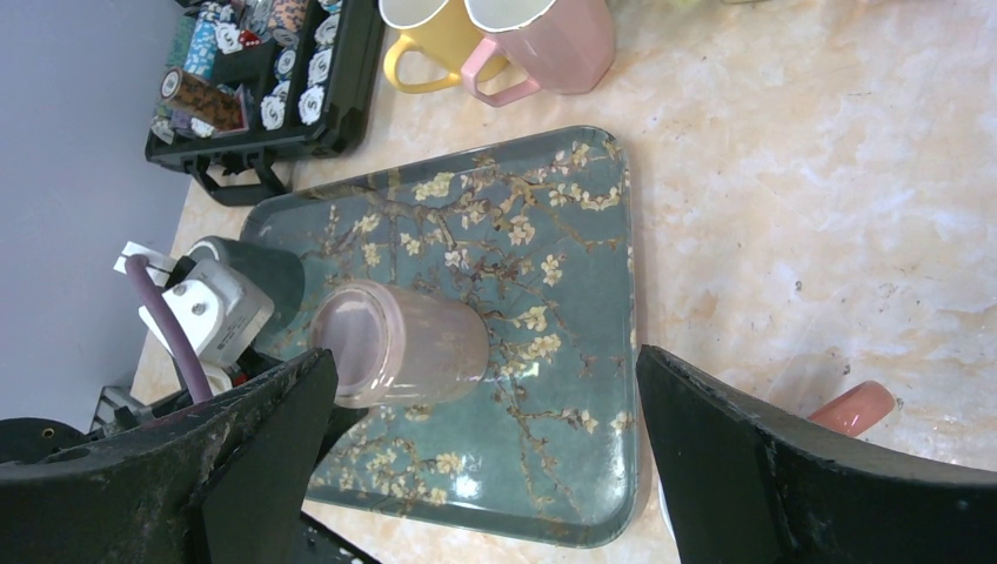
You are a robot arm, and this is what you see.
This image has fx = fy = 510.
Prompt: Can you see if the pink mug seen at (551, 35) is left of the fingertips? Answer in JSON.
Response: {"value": false}

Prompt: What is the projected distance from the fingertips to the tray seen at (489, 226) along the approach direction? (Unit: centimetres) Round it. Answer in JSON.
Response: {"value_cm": 24}

